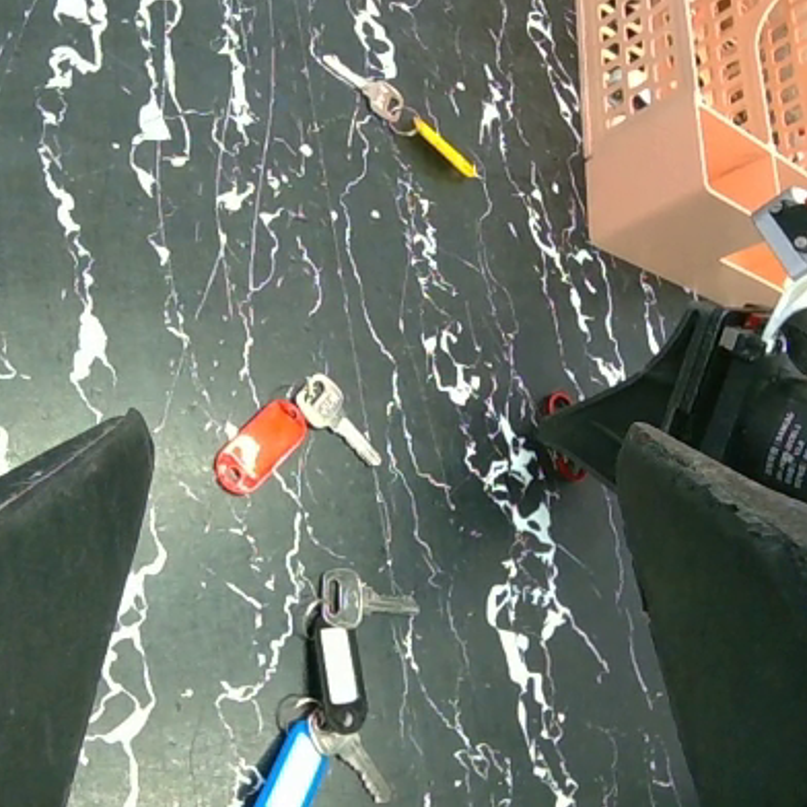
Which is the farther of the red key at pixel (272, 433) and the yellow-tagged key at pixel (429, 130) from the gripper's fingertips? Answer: the yellow-tagged key
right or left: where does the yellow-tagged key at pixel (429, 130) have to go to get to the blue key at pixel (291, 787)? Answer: left
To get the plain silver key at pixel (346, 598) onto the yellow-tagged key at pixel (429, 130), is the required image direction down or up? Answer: up
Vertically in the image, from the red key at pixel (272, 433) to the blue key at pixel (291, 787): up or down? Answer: down
